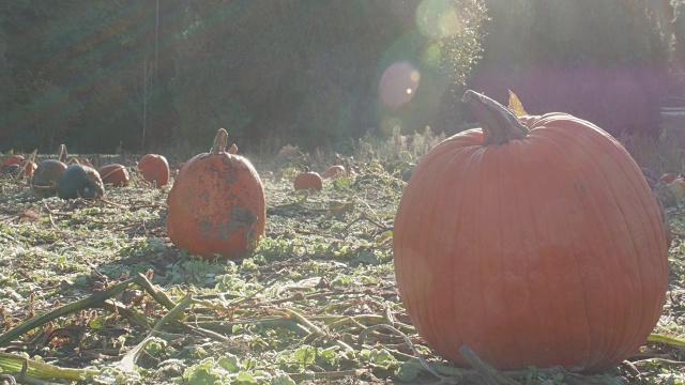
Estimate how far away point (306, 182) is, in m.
8.56
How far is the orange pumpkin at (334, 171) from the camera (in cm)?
1007.0
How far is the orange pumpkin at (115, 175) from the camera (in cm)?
867.2
